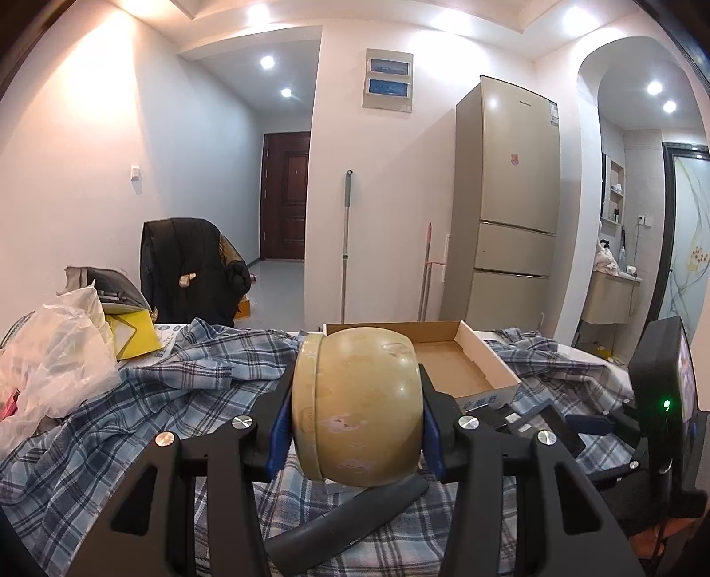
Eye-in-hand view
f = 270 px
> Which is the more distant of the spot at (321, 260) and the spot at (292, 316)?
the spot at (292, 316)
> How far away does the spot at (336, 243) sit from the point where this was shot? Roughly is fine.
1.7m
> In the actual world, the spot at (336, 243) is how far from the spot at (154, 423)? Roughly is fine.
1.6m
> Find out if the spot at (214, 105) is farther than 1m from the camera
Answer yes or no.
yes
